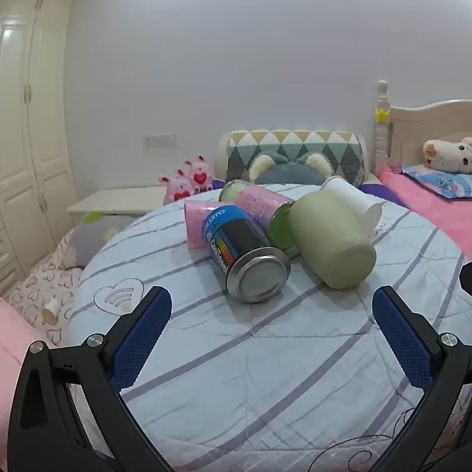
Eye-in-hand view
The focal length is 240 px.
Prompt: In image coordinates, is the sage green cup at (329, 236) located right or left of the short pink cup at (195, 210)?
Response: right

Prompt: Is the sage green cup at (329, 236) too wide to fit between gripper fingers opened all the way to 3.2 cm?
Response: yes

